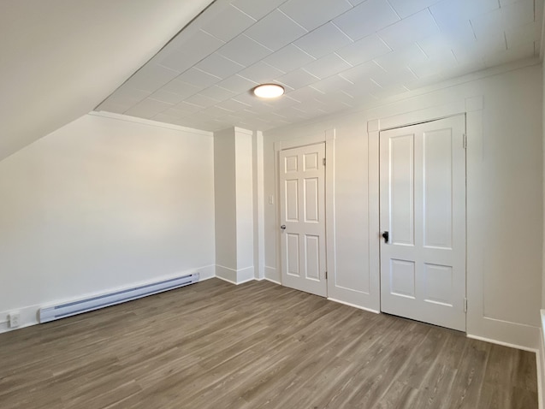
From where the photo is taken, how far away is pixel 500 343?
7.68 feet

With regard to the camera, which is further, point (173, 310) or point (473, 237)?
point (173, 310)

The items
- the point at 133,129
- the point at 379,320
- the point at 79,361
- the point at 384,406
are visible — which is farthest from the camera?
the point at 133,129

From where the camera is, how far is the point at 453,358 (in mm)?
2183

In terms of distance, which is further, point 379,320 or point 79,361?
point 379,320

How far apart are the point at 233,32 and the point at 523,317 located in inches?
127

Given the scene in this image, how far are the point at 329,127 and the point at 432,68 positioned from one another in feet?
4.42

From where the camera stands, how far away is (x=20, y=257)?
112 inches

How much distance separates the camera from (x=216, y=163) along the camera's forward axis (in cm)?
450

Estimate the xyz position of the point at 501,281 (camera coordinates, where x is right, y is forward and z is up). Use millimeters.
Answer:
(2044, 2338, -690)

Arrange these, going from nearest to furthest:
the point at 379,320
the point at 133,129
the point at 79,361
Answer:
1. the point at 79,361
2. the point at 379,320
3. the point at 133,129

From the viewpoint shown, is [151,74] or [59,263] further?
[59,263]

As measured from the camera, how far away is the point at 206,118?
367 centimetres

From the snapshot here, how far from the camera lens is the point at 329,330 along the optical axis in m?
2.70

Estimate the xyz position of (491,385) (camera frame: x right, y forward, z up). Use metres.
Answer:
(1.57, 1.88, -1.30)

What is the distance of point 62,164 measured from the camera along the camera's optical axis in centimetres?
308

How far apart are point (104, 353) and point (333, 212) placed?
9.32 ft

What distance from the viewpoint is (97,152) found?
3324 millimetres

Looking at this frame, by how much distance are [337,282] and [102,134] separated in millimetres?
3592

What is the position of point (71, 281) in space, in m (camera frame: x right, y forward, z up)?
(-2.40, 3.14, -0.91)

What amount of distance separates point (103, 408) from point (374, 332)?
91.7 inches

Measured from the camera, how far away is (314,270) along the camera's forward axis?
3.73 m

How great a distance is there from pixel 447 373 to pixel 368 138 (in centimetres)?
238
